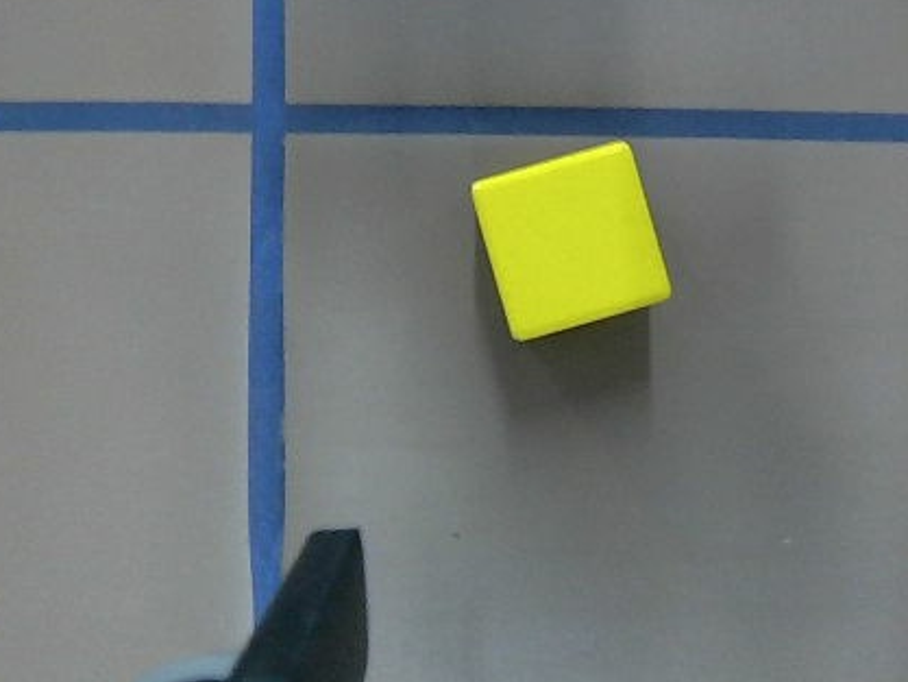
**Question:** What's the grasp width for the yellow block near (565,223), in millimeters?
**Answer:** 48 millimeters wide.

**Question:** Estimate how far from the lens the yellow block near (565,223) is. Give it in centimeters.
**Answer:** The camera is 30 centimeters from the yellow block near (565,223).

